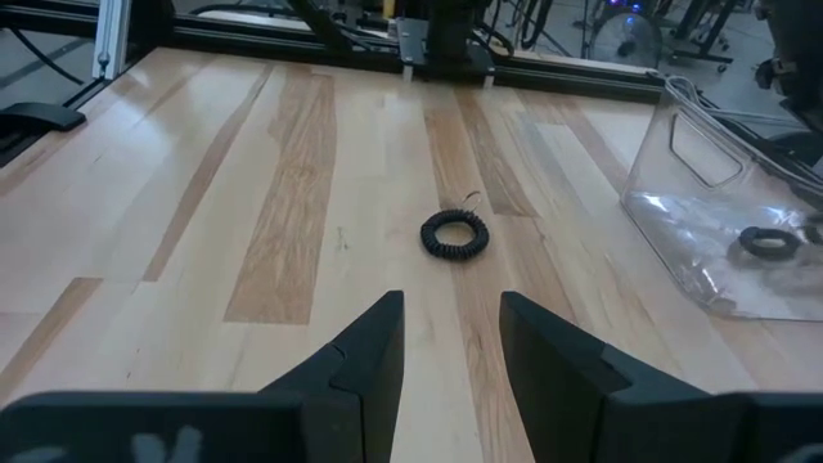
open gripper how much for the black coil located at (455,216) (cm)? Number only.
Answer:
5.0
